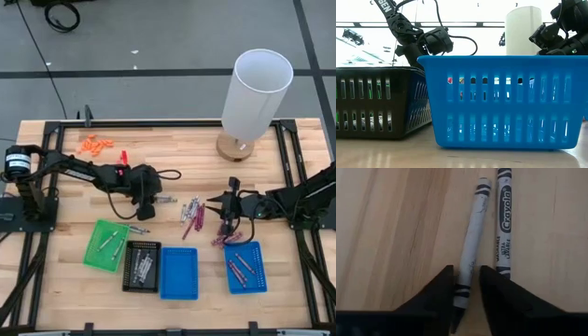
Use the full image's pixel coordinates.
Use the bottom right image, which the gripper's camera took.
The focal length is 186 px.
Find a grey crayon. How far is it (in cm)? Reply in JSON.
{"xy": [472, 236], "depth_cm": 8.9}
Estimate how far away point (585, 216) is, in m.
0.092
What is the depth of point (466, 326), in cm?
8.8
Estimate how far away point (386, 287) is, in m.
0.091
